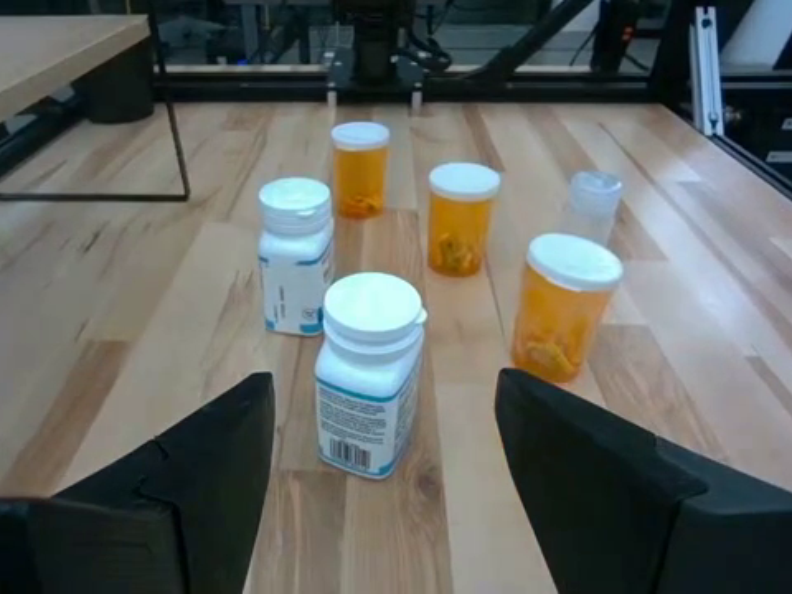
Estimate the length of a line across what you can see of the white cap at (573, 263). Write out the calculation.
True size ≈ 4.4 cm
Opposite edges: (528, 250), (621, 277)
Size in the image = √((621 - 528)² + (277 - 250)²) = 97 px
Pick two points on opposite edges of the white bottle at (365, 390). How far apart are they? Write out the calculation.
True size ≈ 9.2 cm
Opposite edges: (357, 474), (377, 272)
Size in the image = √((377 - 357)² + (474 - 272)²) = 203 px
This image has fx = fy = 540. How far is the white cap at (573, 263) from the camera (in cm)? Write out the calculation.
Distance from the camera = focal length × true size / size in the image = 540 × 4.4 / 97 = 24.5 cm
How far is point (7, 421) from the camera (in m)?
0.274
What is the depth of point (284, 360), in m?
0.308
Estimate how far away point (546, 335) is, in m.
0.276
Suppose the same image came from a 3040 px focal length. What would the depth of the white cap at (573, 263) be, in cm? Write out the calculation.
Distance from the camera = focal length × true size / size in the image = 3040 × 4.4 / 97 = 137.9 cm
